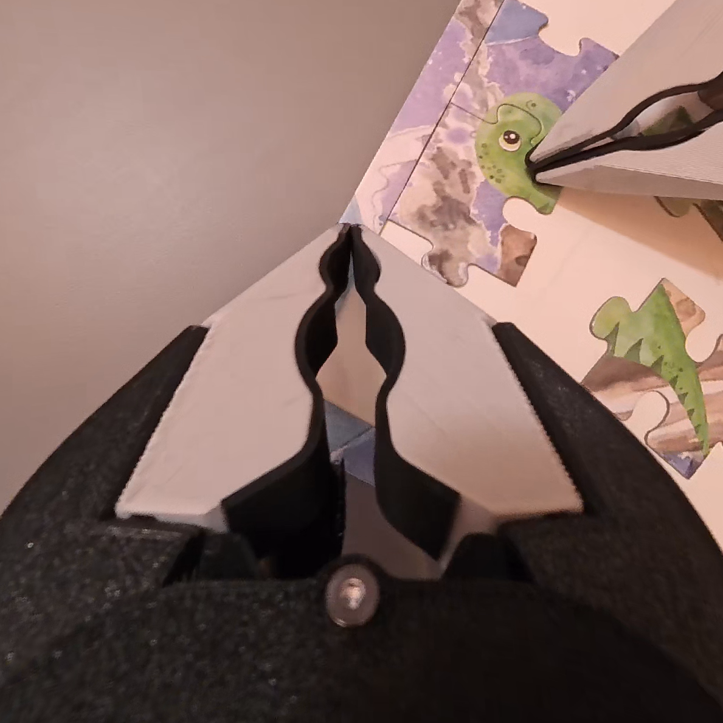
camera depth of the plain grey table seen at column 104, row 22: 141mm.
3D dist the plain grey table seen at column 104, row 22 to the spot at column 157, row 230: 71mm.
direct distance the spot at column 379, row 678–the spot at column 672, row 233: 168mm.
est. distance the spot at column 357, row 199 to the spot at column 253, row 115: 44mm.
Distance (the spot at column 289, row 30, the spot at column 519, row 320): 123mm.
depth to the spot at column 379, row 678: 52mm.
